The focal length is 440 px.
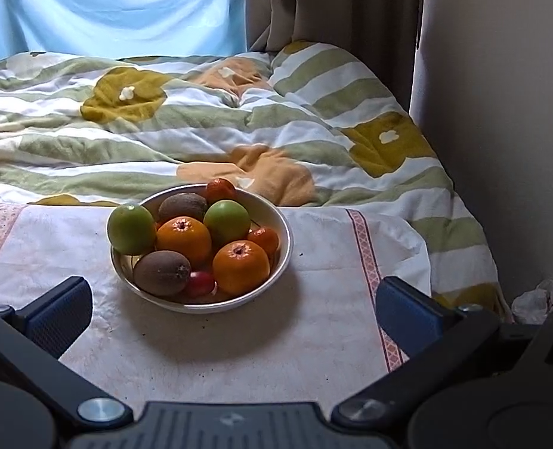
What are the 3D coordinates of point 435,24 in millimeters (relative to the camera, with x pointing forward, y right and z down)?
(1280, 533, -633)

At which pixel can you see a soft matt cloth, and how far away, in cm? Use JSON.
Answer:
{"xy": [314, 316], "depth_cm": 45.2}

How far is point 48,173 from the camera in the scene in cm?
92.4

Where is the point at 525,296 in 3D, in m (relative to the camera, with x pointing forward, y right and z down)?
(0.818, 0.522, 0.161)

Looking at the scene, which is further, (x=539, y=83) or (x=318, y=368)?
(x=539, y=83)

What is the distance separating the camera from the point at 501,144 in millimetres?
1010

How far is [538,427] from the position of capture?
0.170 ft

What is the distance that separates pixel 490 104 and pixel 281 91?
607 mm

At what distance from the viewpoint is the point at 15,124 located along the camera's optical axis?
1029 mm

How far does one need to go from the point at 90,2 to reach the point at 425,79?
1274 millimetres

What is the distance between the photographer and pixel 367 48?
146.6 cm

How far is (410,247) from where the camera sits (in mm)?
511

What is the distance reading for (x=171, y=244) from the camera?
45.4cm

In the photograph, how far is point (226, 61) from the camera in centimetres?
134.6

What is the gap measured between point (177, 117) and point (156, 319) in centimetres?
69.1

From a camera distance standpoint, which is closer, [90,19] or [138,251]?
[138,251]

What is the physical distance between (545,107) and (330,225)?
63.2cm
